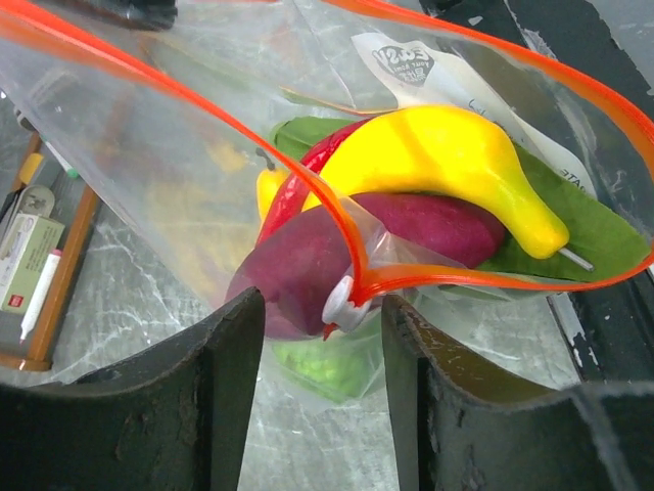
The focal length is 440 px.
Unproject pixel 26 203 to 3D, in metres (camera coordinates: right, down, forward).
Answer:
(-0.373, -0.053, 0.554)

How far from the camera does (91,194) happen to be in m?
0.532

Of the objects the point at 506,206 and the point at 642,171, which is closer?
the point at 506,206

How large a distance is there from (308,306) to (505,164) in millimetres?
81

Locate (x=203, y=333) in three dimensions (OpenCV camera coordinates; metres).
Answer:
(-0.028, 0.020, 0.103)

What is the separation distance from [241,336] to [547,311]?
24.5cm

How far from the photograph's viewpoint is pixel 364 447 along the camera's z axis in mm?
319

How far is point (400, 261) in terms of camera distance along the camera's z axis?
5.76 inches

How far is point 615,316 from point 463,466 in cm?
26.9

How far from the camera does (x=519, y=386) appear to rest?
0.237 feet

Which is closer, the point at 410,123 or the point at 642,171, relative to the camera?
the point at 410,123

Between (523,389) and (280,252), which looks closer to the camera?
(523,389)

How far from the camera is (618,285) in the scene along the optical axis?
0.902 feet

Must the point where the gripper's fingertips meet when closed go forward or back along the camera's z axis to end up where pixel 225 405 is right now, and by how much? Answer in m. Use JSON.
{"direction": "back", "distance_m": 0.048}

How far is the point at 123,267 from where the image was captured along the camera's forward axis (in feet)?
1.642

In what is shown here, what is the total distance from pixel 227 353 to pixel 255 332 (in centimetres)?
3.3

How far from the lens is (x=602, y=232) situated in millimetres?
140

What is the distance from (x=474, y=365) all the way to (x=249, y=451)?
32.5 centimetres

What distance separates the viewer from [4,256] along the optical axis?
51.6 centimetres

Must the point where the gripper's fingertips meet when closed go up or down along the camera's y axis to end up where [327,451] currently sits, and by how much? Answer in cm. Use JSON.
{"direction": "down", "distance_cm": 13.7}

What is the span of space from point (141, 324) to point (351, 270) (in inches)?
15.04

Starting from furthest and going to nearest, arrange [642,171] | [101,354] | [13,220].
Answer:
[13,220], [101,354], [642,171]

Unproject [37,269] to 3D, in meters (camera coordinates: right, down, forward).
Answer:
(-0.333, 0.028, 0.513)

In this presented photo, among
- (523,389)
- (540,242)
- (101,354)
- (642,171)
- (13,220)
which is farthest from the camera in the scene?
(13,220)

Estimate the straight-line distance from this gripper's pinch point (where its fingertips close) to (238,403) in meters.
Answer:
0.046

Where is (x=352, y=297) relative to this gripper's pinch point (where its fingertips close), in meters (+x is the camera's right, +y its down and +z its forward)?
(0.009, -0.002, -0.011)

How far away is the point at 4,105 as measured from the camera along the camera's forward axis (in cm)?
76.8
